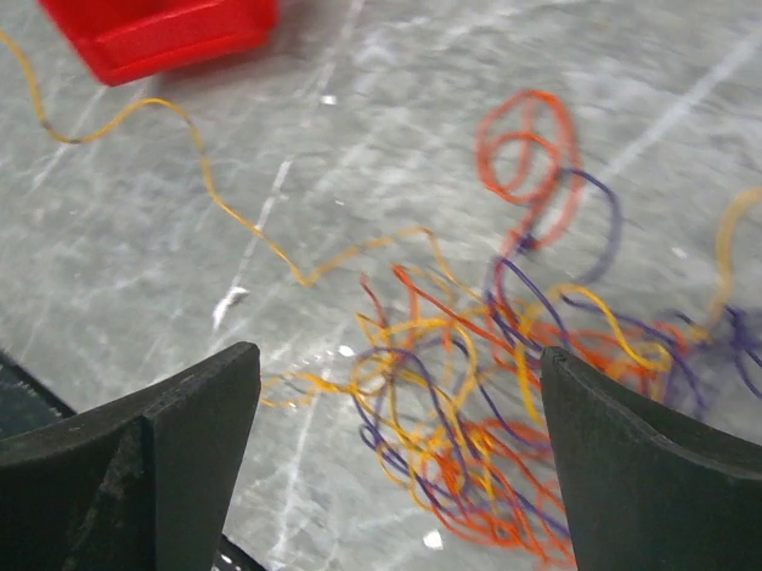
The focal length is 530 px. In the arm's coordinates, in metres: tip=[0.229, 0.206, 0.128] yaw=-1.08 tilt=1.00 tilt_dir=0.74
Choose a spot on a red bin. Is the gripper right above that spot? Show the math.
Red bin: pixel (134, 37)
Spot straight below the gripper: (494, 347)
Offset right in the picture ≈ -0.196 m
Offset up in the picture ≈ 0.174 m
Picture right, in the arm's axes = (cos(yaw), sin(yaw)) = (cos(-1.08), sin(-1.08)) = (0.471, -0.882)
Picture up, in the arm's axes = (-sin(yaw), cos(yaw)) = (0.882, 0.471)
Move = offset right · picture right + offset up · picture up = -0.196 · (0.471, -0.882) + 0.174 · (0.882, 0.471) = (0.061, 0.255) m
New position = tip + move = (0.229, 0.206) + (0.061, 0.255) = (0.290, 0.461) m
Length of the move = √(0.061² + 0.255²) = 0.262 m
Lined up (within 0.02 m)? 0.262 ≥ 0.02, so no
